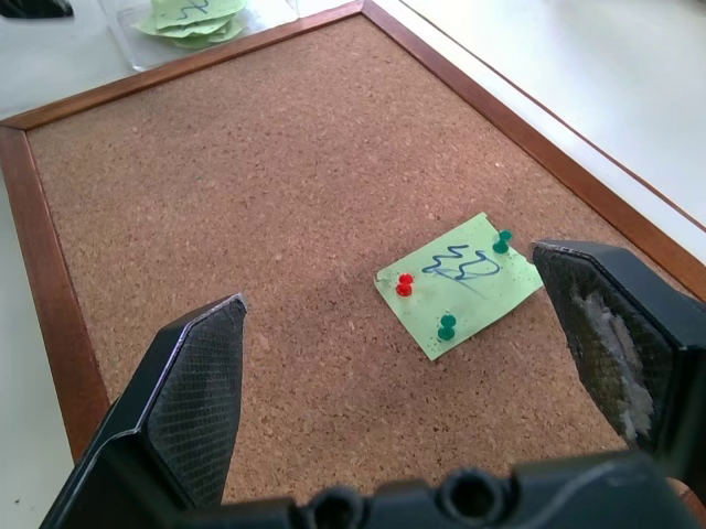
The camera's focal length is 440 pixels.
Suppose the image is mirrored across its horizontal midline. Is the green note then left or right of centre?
right

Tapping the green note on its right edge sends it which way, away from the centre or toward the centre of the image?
toward the centre

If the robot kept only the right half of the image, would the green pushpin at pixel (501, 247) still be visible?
yes

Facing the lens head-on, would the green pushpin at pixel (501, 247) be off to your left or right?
left

